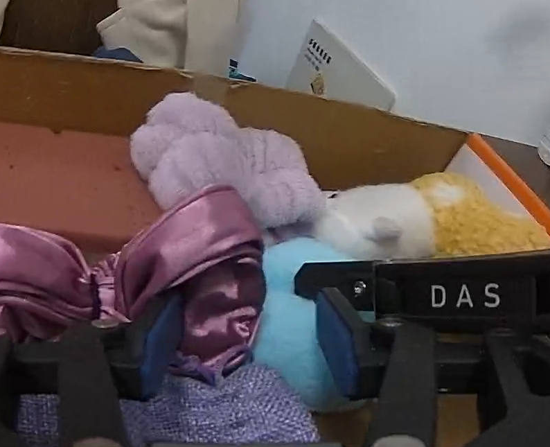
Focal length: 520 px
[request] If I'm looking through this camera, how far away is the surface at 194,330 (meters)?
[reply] 0.153 meters
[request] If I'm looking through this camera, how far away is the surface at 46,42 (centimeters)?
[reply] 74.8 centimeters
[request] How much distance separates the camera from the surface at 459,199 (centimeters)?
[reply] 26.0 centimeters
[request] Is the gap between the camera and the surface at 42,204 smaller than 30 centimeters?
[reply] Yes
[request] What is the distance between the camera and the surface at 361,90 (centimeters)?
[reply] 111.6 centimeters
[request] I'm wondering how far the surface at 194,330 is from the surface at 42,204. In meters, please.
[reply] 0.081 meters
